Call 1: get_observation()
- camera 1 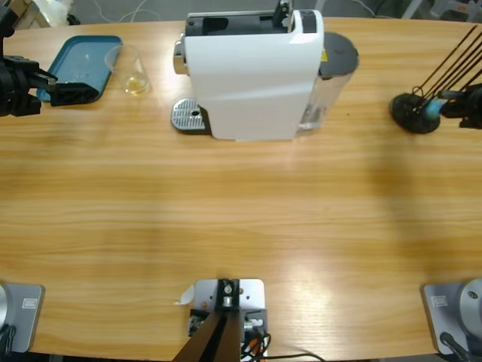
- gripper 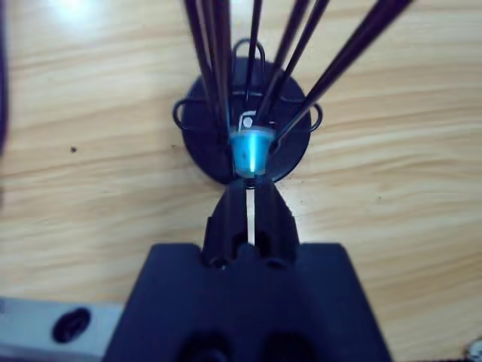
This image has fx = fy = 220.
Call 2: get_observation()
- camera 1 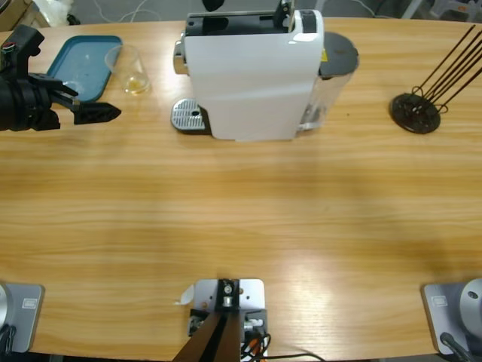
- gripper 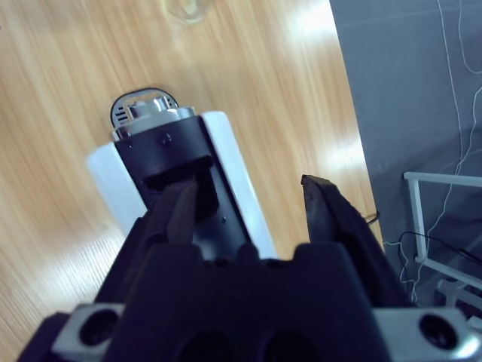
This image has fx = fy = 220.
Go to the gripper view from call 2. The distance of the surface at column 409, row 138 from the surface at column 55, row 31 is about 75.5 inches.
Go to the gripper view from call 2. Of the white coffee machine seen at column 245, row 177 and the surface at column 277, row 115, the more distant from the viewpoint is the surface at column 277, row 115.
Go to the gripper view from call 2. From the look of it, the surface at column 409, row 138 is 62.1 inches from the camera.
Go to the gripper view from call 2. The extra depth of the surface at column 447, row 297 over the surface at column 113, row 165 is 69.2 inches.
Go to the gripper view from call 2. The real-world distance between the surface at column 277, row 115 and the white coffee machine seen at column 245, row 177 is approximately 10.0 inches.
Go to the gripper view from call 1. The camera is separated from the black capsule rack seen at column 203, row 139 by 7.4 inches.
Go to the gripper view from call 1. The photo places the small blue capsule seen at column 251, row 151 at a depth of 6.2 inches.
